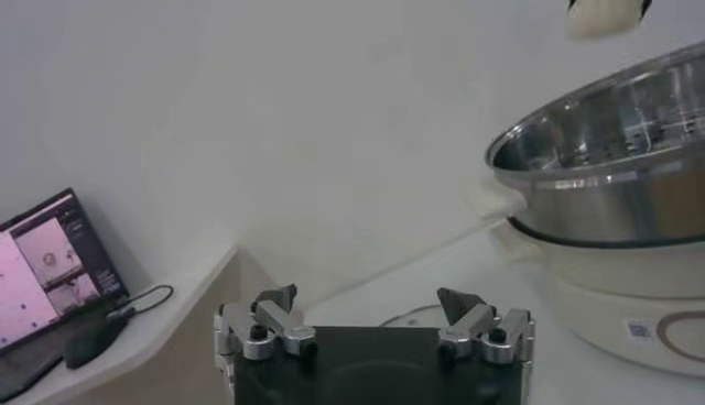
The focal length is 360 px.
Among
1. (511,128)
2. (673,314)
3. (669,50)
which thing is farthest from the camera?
(669,50)

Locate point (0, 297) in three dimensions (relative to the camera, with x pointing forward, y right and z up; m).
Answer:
(0.789, -0.776, -0.205)

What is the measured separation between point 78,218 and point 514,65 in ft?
2.963

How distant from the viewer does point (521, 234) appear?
38.7 cm

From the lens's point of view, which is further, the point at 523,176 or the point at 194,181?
the point at 194,181

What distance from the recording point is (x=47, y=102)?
71.0 centimetres

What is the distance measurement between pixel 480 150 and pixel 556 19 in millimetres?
254

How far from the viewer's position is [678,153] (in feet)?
0.794

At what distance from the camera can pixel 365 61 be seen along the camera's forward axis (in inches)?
26.04

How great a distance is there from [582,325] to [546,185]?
180mm

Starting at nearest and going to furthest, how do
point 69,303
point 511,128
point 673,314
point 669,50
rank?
point 673,314 < point 511,128 < point 669,50 < point 69,303

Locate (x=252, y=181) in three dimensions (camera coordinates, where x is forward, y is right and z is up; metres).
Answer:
(0.731, -0.205, 0.046)

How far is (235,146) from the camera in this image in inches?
28.16

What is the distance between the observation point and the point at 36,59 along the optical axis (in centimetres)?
69.1

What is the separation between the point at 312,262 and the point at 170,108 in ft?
1.368

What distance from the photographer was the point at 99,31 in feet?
2.203

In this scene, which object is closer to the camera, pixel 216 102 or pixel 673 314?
pixel 673 314

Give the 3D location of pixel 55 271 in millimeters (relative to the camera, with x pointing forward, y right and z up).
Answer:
(761, -635, -143)

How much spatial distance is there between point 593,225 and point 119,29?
0.813 meters

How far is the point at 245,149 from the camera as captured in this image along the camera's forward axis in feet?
2.346

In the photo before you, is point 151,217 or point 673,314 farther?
point 151,217

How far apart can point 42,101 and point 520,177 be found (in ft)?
2.876

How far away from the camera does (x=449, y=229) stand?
2.430 ft
